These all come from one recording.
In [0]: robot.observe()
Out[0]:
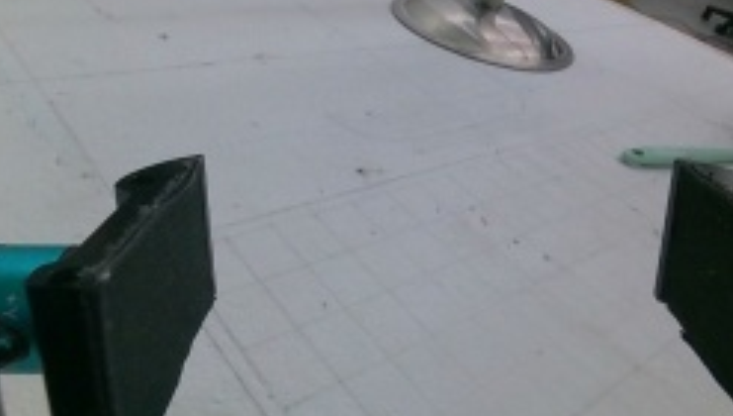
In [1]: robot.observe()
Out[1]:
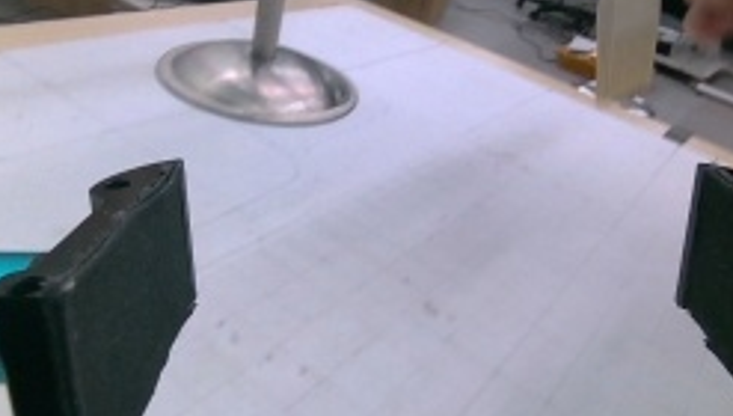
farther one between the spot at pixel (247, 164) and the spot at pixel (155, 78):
the spot at pixel (155, 78)
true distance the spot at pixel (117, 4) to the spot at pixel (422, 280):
230.9 centimetres
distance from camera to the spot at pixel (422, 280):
31.6 centimetres
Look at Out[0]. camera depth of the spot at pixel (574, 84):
44.9 centimetres
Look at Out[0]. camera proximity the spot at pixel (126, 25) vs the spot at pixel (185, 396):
the spot at pixel (185, 396)
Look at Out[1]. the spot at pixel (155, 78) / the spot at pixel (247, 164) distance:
12.3 centimetres
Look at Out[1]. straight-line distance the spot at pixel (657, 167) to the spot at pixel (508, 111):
12.6 centimetres
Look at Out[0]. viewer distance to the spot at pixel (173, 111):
30.0 centimetres
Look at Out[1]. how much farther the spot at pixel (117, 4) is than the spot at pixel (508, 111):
174.5 centimetres
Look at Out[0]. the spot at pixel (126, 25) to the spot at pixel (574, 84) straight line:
29.8 centimetres
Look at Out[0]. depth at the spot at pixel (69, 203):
23.2 centimetres
